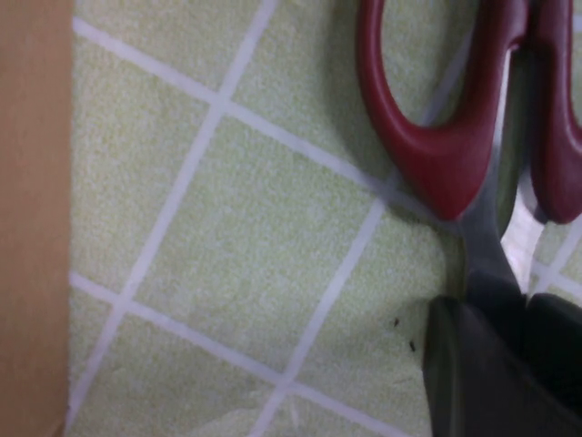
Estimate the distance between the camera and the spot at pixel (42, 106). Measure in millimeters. 106 millimeters
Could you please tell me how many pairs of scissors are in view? There is one pair of scissors in view.
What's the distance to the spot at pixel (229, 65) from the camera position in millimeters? 114 millimeters
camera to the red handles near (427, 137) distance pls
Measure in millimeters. 105 millimeters
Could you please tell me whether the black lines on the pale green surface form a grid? The lines do form a grid, but they are whitish rather than black.
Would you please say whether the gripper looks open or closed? It looks mostly closed.
